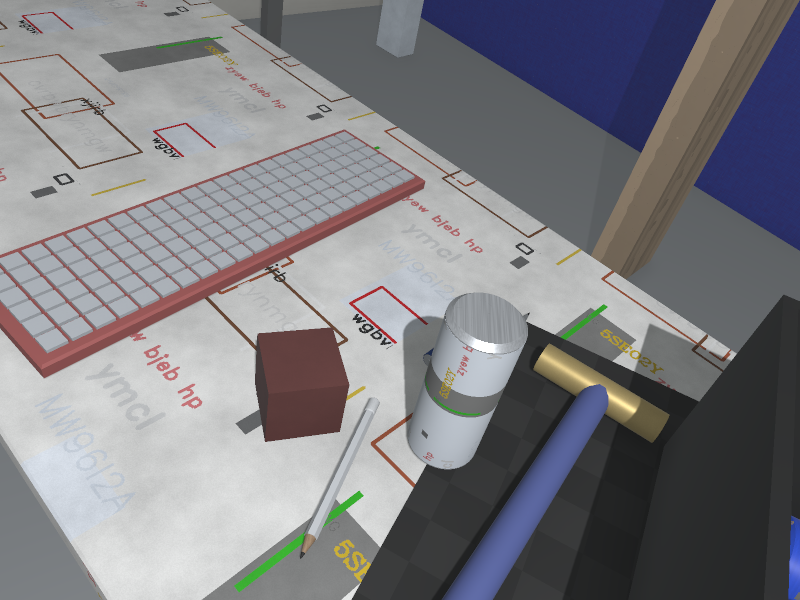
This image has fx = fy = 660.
What's the camera's distance to the hammer at (551, 468)? Give it in meters. Answer in JSON. -> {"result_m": 0.466}
From this vantage point, how far off is the pencil at (339, 476)? Give it in meters. Answer in JSON. -> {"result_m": 0.450}
Estimate the camera's range to the spot at (42, 271). Give it in meters. Answer in JSON. -> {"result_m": 0.526}
When you look at this photo, can you tell me which of the two, the keyboard at (186, 246) or the can at (465, 378), is positioned farther away from the camera that took it? Answer in JSON. -> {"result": "keyboard"}
the spot at (261, 263) further than 1 m from cam
Answer in JSON. -> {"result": false}
Quick check: how far is the hammer at (551, 468) from the pencil at (339, 476)? Give it in meters. Answer in JSON. -> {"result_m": 0.150}
